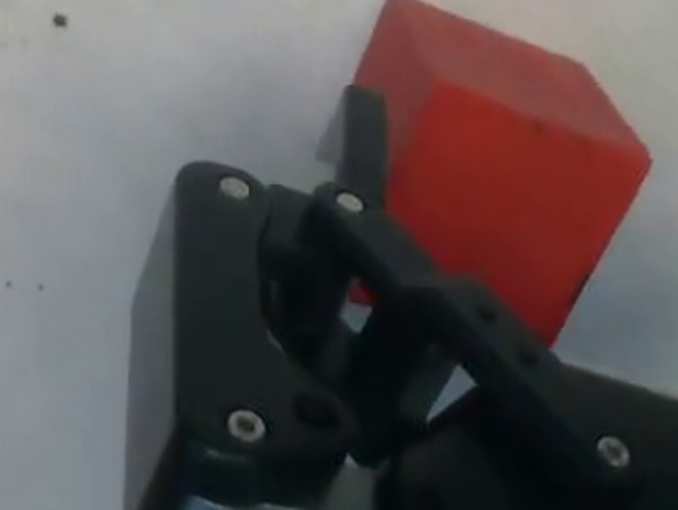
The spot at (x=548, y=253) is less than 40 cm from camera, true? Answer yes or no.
Yes
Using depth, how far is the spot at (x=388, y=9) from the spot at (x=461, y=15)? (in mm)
roughly 18 mm
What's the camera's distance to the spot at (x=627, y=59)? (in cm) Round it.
The depth is 29 cm.
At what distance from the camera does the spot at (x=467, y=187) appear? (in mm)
Approximately 238 mm.
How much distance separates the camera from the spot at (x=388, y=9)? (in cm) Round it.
Around 27 cm.
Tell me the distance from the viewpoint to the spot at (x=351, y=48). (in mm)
Estimated at 280 mm.
